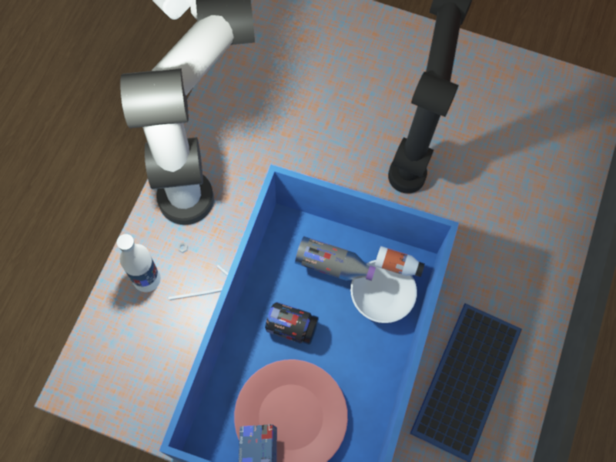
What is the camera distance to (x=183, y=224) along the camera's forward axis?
171.1 cm

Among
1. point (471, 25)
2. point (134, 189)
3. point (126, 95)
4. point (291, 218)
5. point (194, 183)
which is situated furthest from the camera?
point (471, 25)

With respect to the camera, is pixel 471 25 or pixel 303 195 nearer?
pixel 303 195

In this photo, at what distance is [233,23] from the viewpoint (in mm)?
1444

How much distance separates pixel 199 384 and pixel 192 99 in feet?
2.294

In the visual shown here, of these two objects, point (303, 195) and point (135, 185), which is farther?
point (135, 185)

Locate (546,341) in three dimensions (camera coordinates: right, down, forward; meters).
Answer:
(0.505, 0.234, 1.638)

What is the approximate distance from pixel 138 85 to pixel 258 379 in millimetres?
640

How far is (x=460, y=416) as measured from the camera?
1562mm

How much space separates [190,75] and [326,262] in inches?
18.63

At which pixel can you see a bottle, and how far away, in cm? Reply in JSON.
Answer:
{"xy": [332, 260], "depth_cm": 158.8}

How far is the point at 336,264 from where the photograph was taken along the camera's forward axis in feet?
5.207

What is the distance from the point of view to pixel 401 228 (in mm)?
1636

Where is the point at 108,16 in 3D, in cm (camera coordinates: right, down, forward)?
(-72.1, -77.7, 279.8)

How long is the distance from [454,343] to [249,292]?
44.8 centimetres

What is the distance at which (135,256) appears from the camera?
1502 mm

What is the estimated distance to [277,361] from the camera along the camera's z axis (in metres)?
1.589

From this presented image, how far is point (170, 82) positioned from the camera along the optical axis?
1321 mm
